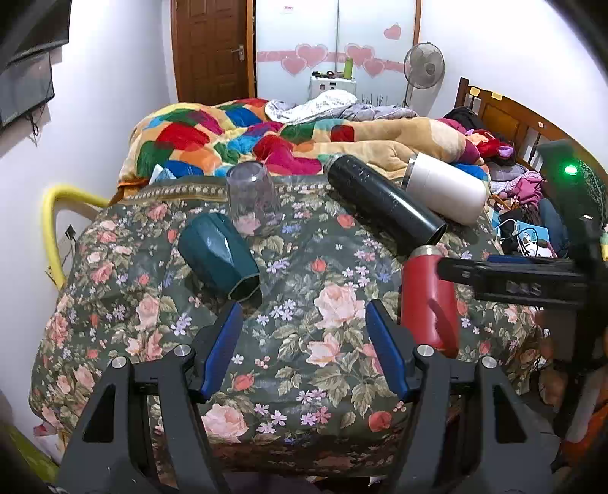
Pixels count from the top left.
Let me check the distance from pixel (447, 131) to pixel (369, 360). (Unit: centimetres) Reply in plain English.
As the crow flies, pixel (447, 131) to pixel (369, 360) is 77.4 cm.
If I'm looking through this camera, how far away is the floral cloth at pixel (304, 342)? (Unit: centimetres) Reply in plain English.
The photo places the floral cloth at pixel (304, 342) at a depth of 21.5 cm.
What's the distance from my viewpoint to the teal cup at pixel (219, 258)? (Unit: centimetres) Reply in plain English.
Measured from the camera, the teal cup at pixel (219, 258) is 21.6 cm away.
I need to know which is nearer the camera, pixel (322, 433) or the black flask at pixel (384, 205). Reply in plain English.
In the depth comparison of pixel (322, 433) and the black flask at pixel (384, 205), the closer one is pixel (322, 433).
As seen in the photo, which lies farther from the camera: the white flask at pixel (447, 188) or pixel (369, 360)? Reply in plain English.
Between the white flask at pixel (447, 188) and pixel (369, 360), the greater distance from the camera belongs to the white flask at pixel (447, 188).
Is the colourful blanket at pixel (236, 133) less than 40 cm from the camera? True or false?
False
